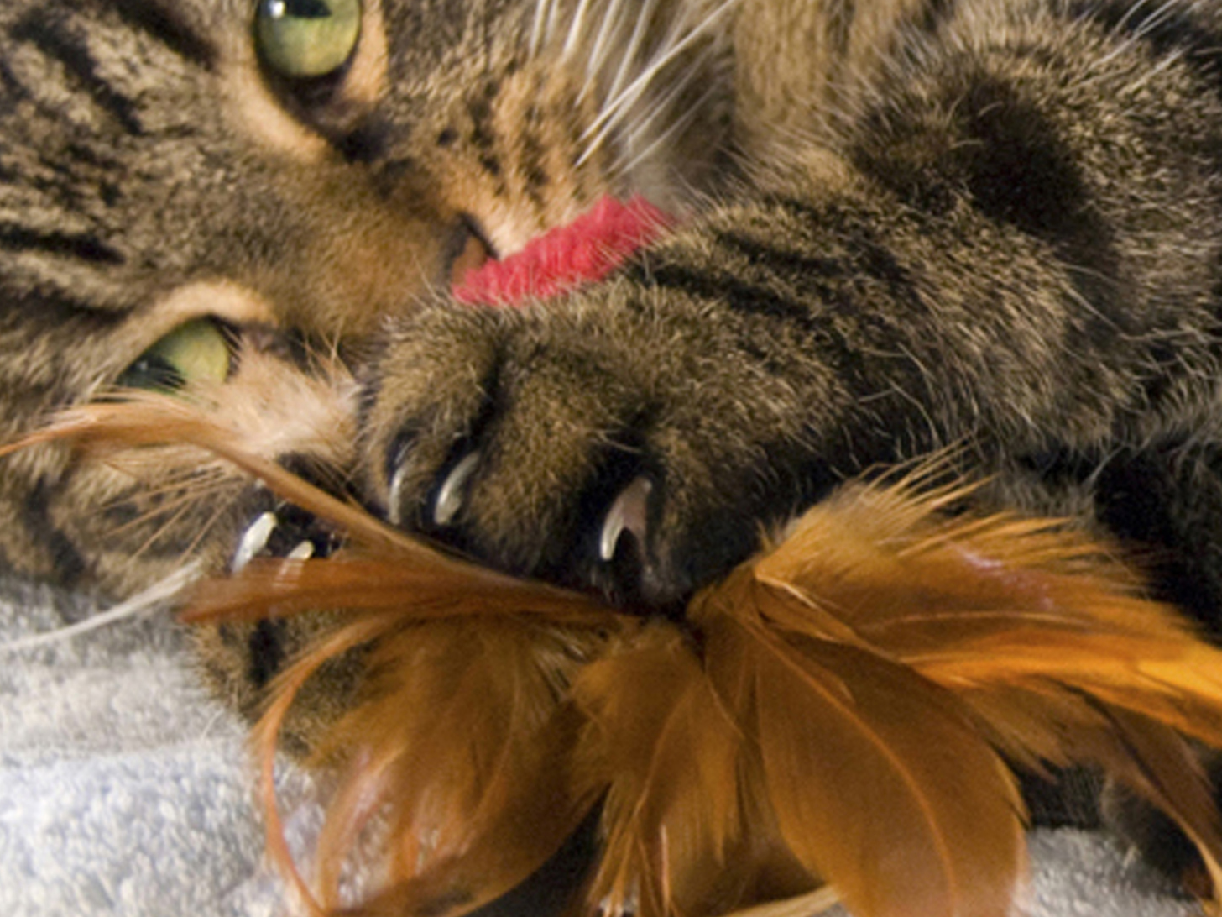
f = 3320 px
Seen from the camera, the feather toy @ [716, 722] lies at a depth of 354 millimeters.
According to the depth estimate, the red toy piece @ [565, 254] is 402 millimeters from the camera.
